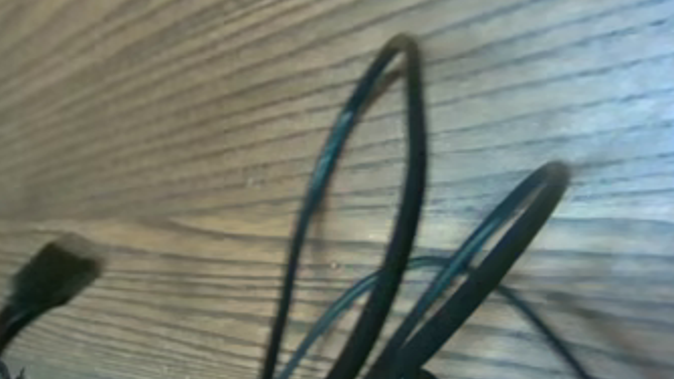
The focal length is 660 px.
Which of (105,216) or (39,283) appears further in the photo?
(39,283)

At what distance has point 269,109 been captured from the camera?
0.249 meters

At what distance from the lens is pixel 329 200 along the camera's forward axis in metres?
0.236

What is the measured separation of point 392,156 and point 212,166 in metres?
0.078

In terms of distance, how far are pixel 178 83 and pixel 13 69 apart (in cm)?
12.5

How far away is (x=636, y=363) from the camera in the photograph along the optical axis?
0.631ft

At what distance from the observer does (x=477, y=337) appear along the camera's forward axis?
0.213m

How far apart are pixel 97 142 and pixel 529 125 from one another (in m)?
0.192

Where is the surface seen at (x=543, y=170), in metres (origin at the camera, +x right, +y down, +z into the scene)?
(0.058, -0.006, 0.203)

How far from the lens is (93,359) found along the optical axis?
11.71 inches

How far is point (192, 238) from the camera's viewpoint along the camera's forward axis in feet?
0.876

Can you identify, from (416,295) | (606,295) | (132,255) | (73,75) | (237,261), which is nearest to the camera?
(606,295)

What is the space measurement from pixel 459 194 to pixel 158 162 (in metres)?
0.131

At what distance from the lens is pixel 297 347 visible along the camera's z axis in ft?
0.798

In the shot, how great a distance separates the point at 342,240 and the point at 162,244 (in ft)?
0.284

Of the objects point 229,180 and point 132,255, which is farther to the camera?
point 132,255

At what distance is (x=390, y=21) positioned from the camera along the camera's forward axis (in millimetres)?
225

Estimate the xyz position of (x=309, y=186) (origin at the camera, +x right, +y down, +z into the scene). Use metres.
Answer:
(-0.011, -0.001, 0.241)

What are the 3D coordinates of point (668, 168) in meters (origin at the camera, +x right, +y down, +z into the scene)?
(0.085, -0.006, 0.188)

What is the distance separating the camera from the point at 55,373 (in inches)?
12.24

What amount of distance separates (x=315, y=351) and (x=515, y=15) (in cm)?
13.0

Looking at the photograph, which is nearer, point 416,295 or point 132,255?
point 416,295

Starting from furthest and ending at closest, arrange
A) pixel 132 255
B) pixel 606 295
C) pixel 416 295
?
pixel 132 255, pixel 416 295, pixel 606 295
